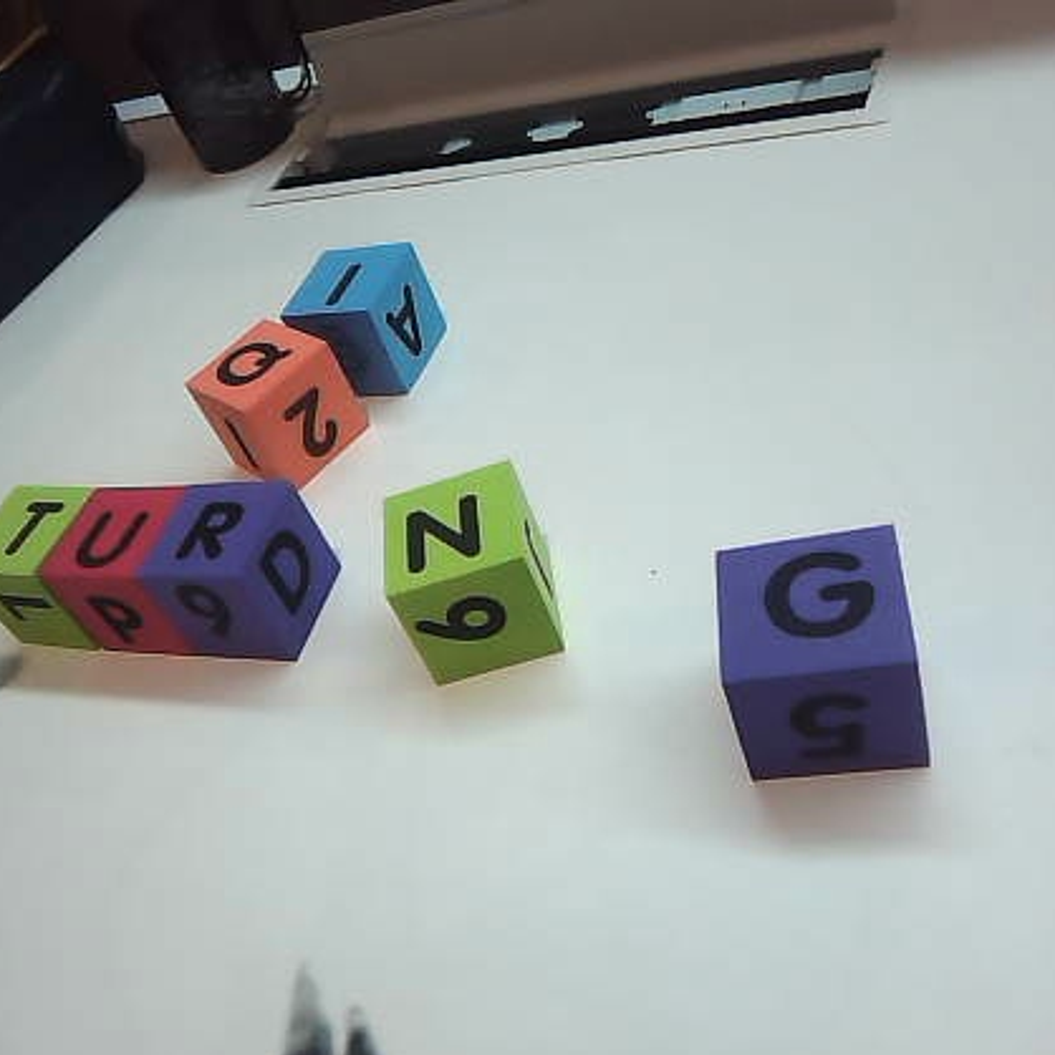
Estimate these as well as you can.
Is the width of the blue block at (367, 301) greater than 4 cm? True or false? True.
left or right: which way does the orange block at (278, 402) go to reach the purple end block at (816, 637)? Right.
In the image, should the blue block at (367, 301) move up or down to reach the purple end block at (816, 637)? Down.
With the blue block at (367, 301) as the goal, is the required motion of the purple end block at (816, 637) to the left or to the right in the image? Left.
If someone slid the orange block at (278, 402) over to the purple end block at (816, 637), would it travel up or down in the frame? Down.
